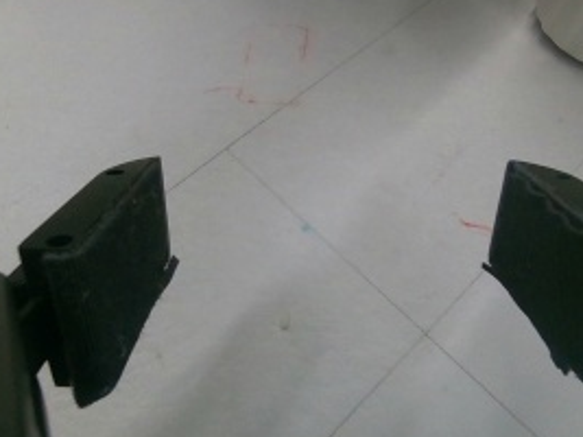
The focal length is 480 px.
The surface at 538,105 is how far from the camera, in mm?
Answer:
181
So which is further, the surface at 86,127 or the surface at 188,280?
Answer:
surface at 86,127
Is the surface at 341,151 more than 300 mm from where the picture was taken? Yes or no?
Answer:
no
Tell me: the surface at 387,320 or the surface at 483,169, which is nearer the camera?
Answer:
surface at 387,320
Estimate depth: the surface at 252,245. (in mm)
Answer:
154
